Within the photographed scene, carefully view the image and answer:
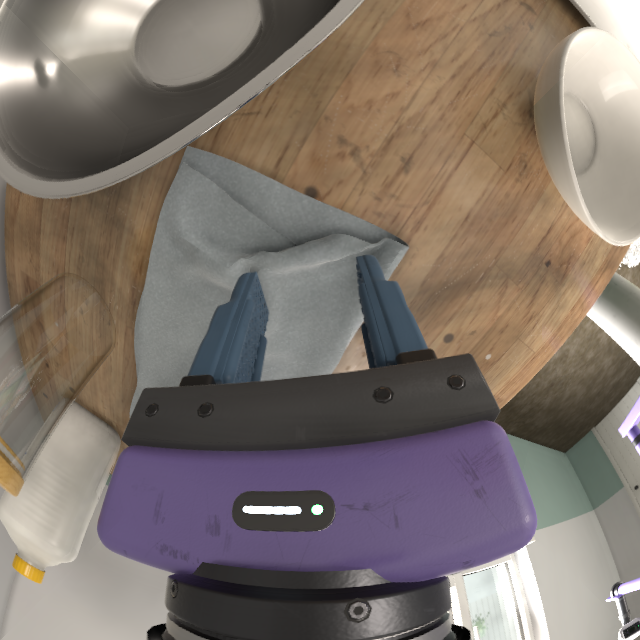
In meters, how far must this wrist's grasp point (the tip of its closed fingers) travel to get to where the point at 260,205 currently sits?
0.068

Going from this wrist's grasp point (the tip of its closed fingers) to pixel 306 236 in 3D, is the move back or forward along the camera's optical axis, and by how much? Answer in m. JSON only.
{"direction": "forward", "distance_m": 0.031}

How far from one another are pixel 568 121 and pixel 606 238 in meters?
0.102

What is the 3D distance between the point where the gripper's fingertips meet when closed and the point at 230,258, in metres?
0.065

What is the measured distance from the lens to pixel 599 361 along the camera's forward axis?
4.944 feet

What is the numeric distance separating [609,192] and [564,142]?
0.384ft

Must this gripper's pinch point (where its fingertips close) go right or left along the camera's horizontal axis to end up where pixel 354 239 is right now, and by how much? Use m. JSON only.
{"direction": "right", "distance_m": 0.028}

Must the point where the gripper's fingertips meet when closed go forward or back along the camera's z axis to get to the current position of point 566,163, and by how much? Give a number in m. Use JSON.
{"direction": "back", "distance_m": 0.060}

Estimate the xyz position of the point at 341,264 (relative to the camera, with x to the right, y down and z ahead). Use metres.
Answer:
(0.015, -0.038, 0.193)

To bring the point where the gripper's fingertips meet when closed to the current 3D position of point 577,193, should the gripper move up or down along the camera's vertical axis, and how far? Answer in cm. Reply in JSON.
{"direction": "up", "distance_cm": 5.1}

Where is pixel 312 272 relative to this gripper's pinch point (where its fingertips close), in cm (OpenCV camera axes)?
(0.0, -1.5, 4.3)

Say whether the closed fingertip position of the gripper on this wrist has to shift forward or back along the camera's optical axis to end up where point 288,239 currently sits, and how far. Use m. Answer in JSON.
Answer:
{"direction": "forward", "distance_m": 0.031}

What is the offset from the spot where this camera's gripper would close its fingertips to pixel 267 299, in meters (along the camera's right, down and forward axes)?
(-0.032, 0.004, 0.045)

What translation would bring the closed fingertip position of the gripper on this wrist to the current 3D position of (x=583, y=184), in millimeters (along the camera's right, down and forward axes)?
(214, -89, -17)

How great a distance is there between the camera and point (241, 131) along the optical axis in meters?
0.146

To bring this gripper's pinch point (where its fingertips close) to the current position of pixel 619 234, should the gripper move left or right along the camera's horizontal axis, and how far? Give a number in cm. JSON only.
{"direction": "right", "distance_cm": 21.9}

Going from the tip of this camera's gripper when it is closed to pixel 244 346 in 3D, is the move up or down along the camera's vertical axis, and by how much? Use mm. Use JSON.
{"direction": "down", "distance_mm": 29}

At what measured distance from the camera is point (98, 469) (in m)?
0.254

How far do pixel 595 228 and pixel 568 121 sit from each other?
0.333ft

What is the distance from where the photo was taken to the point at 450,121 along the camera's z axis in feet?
0.458
